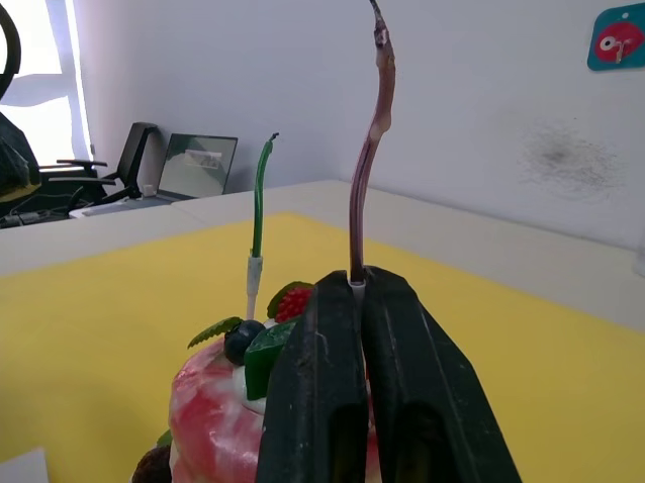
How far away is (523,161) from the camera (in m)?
0.62

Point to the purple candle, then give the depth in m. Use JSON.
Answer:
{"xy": [367, 152], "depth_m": 0.091}

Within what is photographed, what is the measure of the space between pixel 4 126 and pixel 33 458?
146 millimetres

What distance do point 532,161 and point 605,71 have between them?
146mm

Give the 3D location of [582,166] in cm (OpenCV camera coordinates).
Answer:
(37.5, -10.8, 56.1)

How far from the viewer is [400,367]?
0.209 feet

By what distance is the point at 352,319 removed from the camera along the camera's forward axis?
0.241 ft

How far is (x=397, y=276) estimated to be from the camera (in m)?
0.09

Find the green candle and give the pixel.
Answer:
[259,201]

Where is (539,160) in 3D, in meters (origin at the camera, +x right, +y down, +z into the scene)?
(0.334, -0.125, 0.601)

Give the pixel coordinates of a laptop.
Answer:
(196, 167)

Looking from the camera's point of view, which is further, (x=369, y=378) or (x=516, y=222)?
(x=516, y=222)

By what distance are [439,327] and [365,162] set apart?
0.04 metres

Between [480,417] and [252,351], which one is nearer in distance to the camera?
[480,417]

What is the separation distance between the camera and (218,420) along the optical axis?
0.381ft

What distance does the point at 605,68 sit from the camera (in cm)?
52.1

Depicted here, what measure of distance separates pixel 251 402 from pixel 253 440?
0.01 m

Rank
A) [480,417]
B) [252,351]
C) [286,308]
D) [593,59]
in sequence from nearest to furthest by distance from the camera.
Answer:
[480,417], [252,351], [286,308], [593,59]

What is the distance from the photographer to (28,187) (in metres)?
0.12

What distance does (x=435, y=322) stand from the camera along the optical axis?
7.3 centimetres
